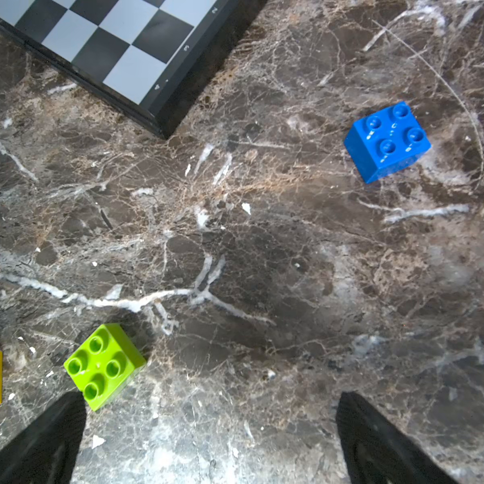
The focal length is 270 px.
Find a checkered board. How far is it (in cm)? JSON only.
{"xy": [98, 37], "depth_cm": 19.3}
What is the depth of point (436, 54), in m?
0.186
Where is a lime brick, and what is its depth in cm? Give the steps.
Location: (104, 367)
Endpoints: (85, 341), (122, 388)
Apparent span = √((122 - 85)² + (388 - 341)²) = 60 px
True span ≈ 3.3 cm
Depth = focal length × true span / apparent span = 270 × 3.3 / 60 = 14.8 cm
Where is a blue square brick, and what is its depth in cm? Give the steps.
Location: (386, 142)
Endpoints: (372, 114), (400, 169)
Apparent span = √((400 - 372)² + (169 - 114)²) = 62 px
True span ≈ 3.5 cm
Depth = focal length × true span / apparent span = 270 × 3.5 / 62 = 15.2 cm
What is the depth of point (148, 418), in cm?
16.5
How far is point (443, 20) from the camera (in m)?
0.190
